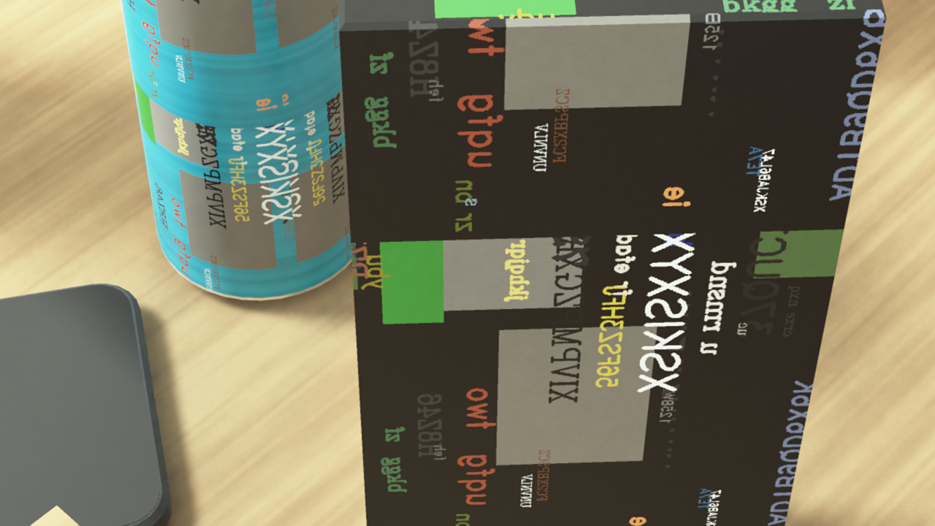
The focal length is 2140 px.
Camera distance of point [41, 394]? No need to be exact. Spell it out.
Forty-nine centimetres.
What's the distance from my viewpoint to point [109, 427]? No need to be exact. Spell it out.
Forty-nine centimetres.
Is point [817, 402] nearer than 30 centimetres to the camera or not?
Nope.
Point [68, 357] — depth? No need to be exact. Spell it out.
Fifty centimetres.
